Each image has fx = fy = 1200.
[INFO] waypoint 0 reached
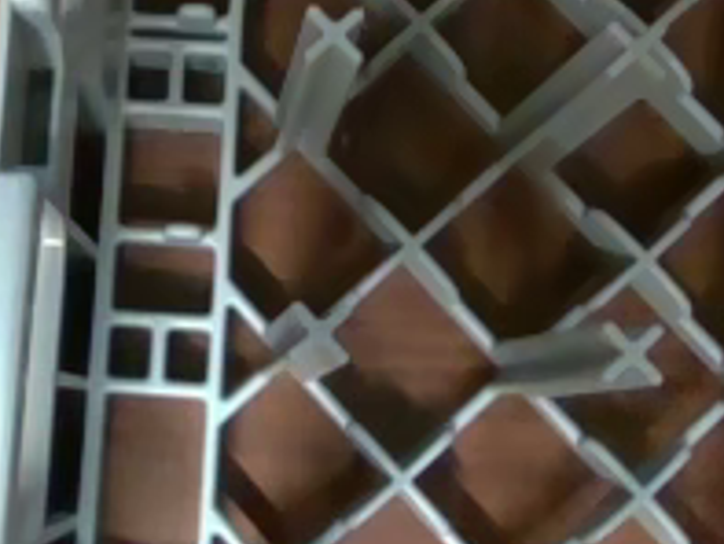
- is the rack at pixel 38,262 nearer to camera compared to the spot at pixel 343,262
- yep
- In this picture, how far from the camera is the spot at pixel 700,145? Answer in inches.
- about 12.0 inches
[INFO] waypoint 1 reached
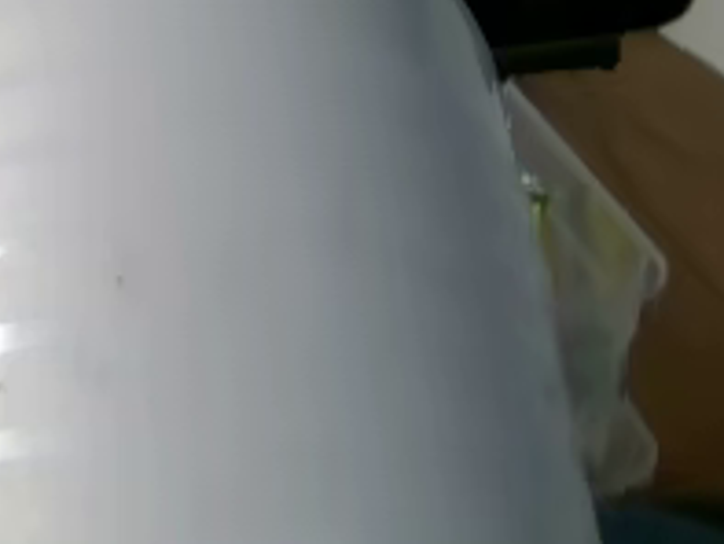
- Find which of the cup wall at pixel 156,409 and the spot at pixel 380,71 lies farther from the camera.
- the spot at pixel 380,71
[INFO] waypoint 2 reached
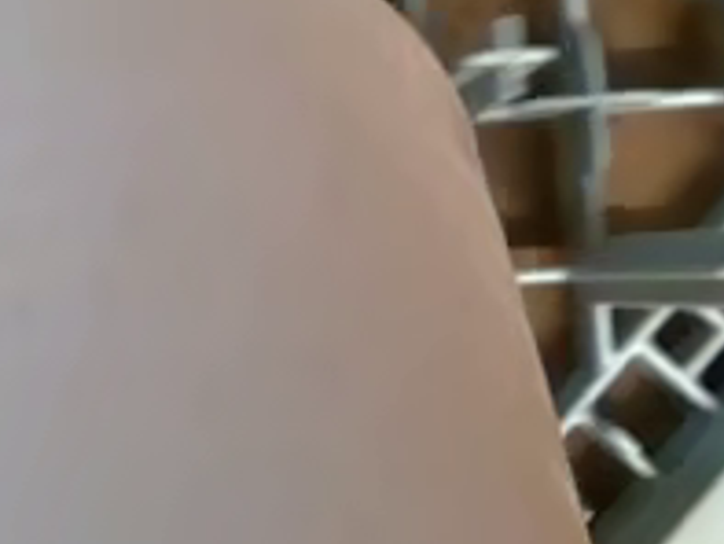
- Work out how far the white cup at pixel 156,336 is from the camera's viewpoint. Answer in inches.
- about 2.9 inches
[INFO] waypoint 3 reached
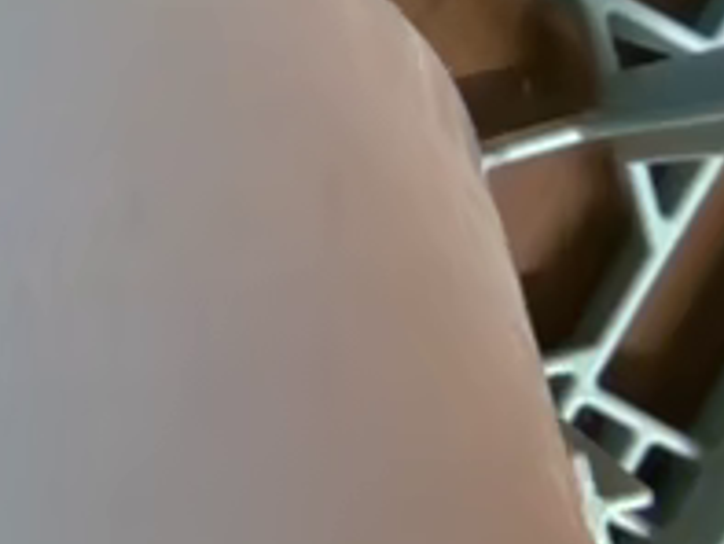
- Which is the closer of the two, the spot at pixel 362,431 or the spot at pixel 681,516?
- the spot at pixel 362,431
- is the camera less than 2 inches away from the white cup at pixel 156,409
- nope
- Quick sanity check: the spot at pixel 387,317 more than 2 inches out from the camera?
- yep
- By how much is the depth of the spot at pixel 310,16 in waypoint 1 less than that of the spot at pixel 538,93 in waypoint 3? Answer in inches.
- 5.3 inches
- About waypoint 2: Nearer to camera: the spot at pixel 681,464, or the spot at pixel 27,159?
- the spot at pixel 27,159
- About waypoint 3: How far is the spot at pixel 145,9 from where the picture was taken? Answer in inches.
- about 3.5 inches
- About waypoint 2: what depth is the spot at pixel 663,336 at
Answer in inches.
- about 11.3 inches
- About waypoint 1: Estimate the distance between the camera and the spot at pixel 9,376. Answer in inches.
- about 2.8 inches
